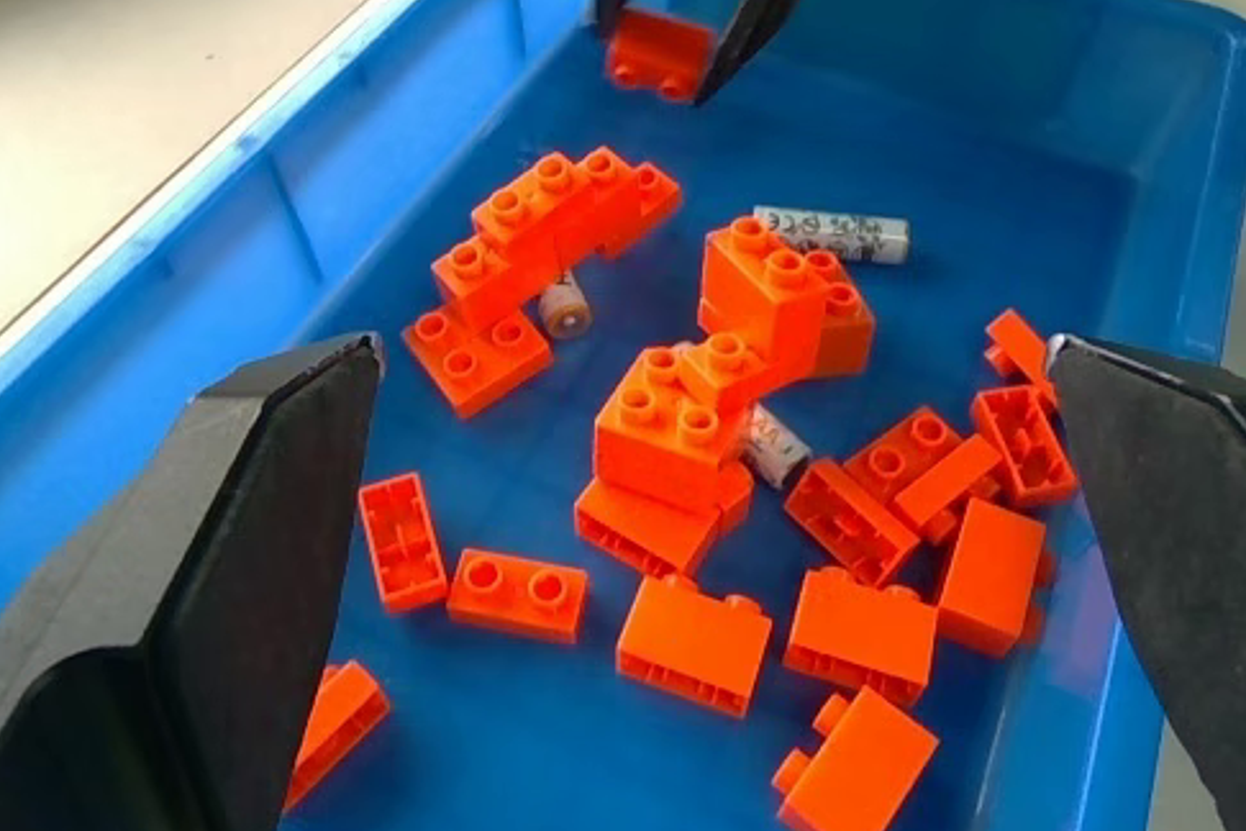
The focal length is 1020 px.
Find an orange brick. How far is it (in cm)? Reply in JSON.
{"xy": [844, 791], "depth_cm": 19.1}
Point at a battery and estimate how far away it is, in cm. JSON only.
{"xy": [878, 239], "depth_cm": 28.6}
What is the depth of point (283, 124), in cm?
24.9
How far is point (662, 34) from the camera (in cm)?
31.1
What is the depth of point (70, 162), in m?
0.326
